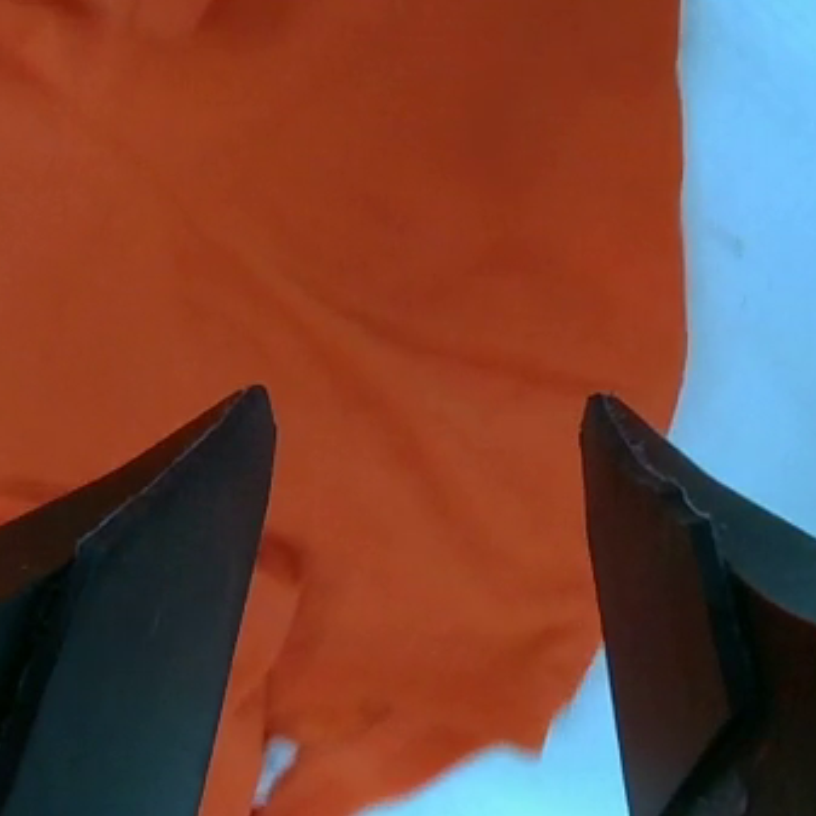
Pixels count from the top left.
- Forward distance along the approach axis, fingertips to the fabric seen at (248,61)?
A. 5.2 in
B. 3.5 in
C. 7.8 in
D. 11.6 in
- B. 3.5 in
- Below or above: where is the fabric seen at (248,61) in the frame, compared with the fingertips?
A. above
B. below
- A. above
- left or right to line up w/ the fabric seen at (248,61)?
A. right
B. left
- B. left
